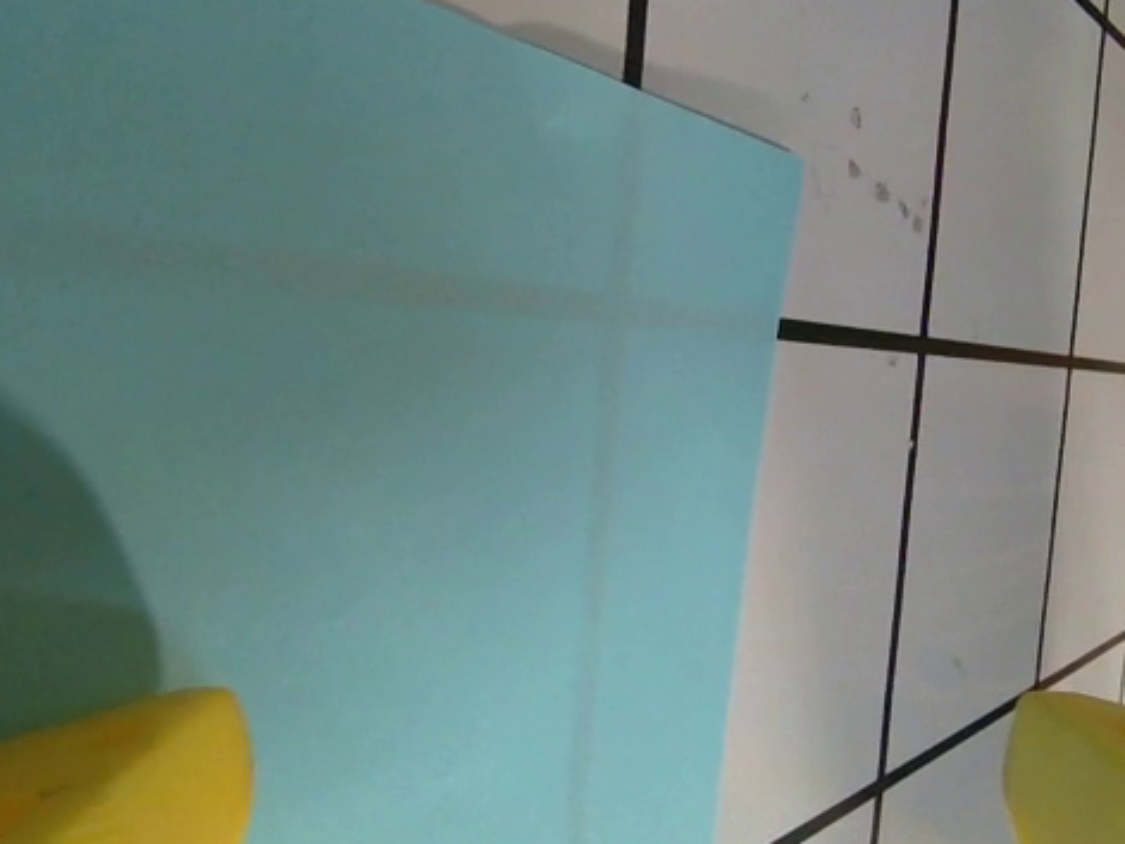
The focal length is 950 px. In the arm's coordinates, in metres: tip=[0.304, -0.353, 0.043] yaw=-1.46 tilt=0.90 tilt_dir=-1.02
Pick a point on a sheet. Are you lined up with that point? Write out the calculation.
Sheet: at (330, 435)
Going straight down, the gripper lands at: (419, 648)
Offset right in the image ≈ -0.011 m
Offset up in the image ≈ 0.028 m
Image right, in the arm's axes = (cos(yaw), sin(yaw)) = (cos(-1.46), sin(-1.46)) = (0.111, -0.994)
Image up, in the arm's axes = (-sin(yaw), cos(yaw)) = (0.994, 0.111)
Move = offset right · image right + offset up · image up = -0.011 · (0.111, -0.994) + 0.028 · (0.994, 0.111) = (0.027, 0.014) m
Target = tip + move = (0.304, -0.353) + (0.027, 0.014) = (0.331, -0.339) m
Distance to move = √(0.027² + 0.014²) = 0.030 m
Lined up (within 0.02 m)? 0.030 ≥ 0.02, so no
